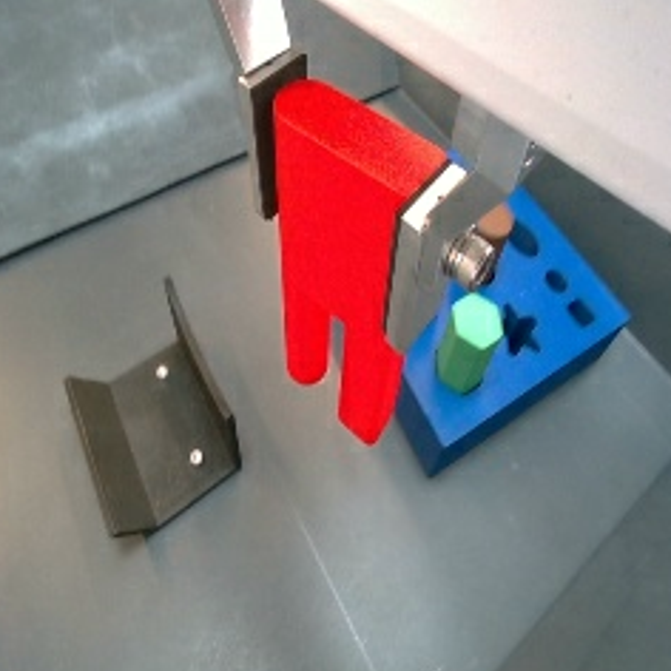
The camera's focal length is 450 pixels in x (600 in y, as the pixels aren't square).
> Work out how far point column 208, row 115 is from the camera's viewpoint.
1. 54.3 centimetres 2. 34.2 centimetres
1
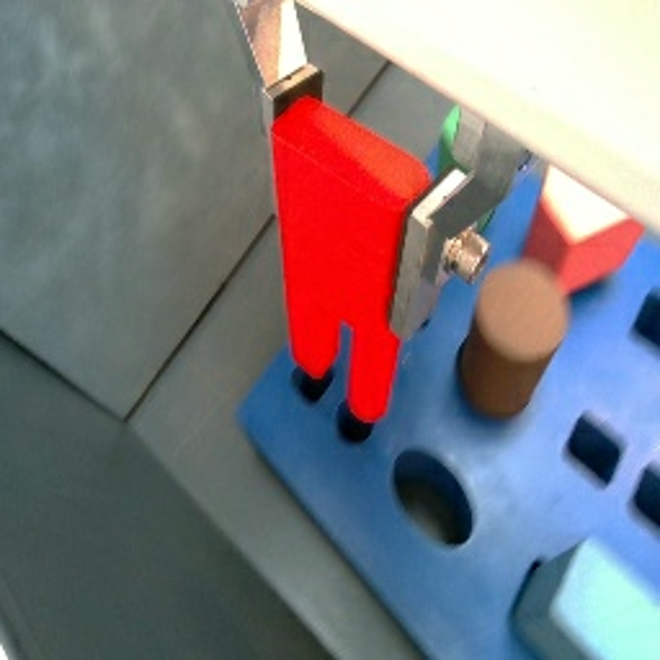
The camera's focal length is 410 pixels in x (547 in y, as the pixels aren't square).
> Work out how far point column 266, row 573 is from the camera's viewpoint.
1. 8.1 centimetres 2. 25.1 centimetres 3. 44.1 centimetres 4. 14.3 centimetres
2
